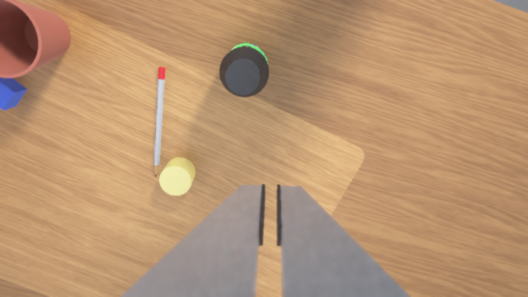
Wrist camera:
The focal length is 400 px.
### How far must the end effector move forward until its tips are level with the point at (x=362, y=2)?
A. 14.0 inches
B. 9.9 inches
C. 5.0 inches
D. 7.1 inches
A

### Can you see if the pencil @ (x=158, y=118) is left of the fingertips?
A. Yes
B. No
A

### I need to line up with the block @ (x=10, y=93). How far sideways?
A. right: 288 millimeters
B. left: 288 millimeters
B

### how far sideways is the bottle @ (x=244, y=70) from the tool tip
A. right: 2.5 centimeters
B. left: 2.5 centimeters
B

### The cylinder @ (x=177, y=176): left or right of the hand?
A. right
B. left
B

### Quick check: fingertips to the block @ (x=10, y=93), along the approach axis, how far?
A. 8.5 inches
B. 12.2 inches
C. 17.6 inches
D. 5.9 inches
B

